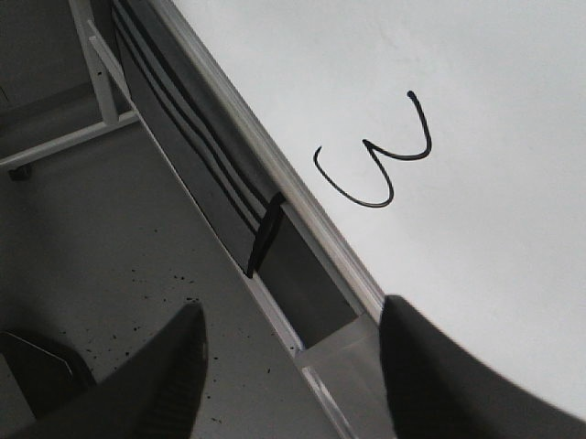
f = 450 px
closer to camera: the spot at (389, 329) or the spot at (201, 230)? the spot at (389, 329)
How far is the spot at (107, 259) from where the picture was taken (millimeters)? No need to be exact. 1116 millimetres
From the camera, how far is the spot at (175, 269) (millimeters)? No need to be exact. 1134 millimetres
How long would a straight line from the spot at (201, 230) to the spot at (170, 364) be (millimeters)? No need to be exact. 1126 millimetres
